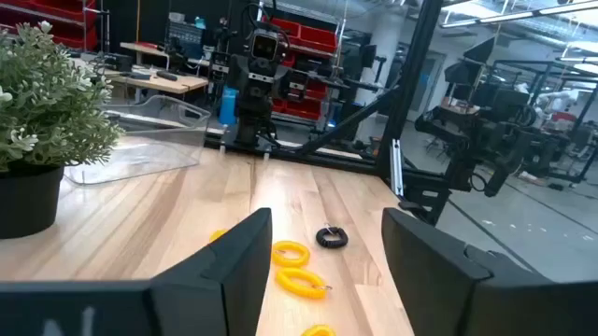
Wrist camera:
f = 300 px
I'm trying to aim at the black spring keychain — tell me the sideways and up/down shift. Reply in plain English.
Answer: To face the black spring keychain head-on, the hand should translate 4 cm to the right and 20 cm down.
